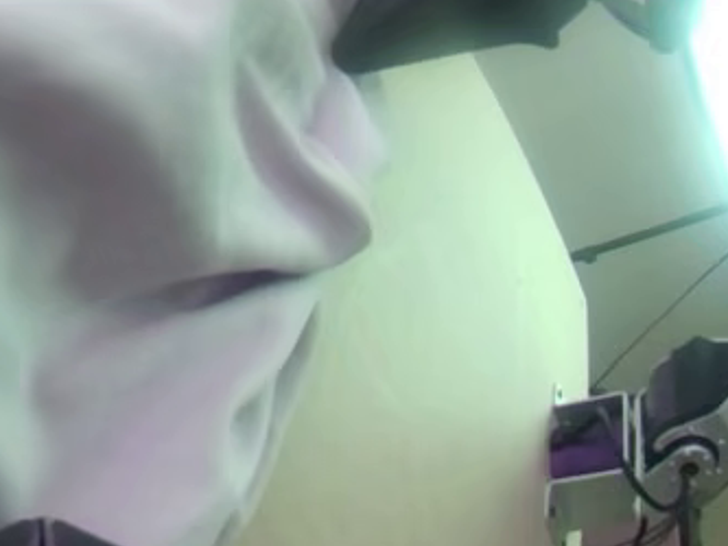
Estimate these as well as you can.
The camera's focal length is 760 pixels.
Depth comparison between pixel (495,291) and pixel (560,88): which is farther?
pixel (560,88)

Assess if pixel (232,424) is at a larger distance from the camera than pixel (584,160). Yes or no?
no

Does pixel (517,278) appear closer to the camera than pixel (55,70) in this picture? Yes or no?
no

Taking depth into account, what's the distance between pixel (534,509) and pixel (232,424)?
34.8 centimeters

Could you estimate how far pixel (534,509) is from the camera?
44.2 centimeters

